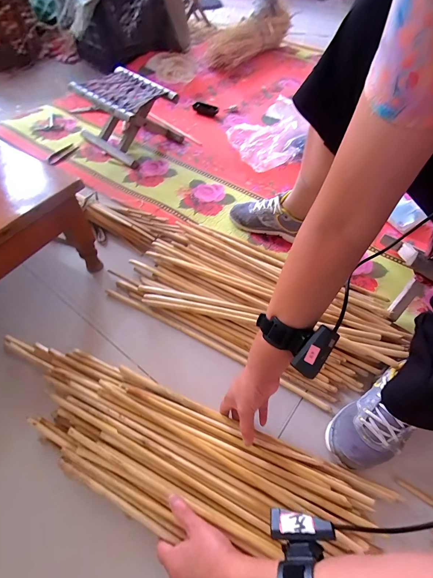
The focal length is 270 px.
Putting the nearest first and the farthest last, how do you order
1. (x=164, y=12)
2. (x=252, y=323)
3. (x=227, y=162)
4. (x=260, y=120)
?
(x=252, y=323) → (x=227, y=162) → (x=260, y=120) → (x=164, y=12)

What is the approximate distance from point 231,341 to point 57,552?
574mm

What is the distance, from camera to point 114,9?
4.011 feet

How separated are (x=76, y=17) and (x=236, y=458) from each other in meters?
1.64

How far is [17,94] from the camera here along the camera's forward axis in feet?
4.39

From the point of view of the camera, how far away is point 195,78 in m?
1.38

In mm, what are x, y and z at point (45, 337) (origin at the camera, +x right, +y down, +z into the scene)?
(-364, 105, 569)

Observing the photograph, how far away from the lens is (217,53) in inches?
55.55

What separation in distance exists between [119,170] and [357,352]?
87.2cm

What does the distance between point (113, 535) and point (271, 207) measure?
0.88m

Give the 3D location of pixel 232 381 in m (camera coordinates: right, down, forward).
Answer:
(0.032, 0.184, 0.522)

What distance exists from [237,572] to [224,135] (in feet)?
3.88

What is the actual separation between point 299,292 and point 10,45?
1.67m

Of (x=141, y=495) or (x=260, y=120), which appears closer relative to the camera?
(x=141, y=495)

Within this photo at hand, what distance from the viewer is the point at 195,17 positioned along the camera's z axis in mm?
1891

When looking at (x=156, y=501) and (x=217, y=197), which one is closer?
(x=156, y=501)

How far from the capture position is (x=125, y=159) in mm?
940

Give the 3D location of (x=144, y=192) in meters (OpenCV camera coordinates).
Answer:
(-0.220, -0.291, 0.846)

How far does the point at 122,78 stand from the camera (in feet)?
3.07

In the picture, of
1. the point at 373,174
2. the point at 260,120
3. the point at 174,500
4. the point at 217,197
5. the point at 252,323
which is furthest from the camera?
the point at 260,120

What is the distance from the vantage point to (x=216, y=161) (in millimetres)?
972

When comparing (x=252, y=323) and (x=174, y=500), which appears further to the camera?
(x=252, y=323)

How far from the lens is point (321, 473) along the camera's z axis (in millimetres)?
403
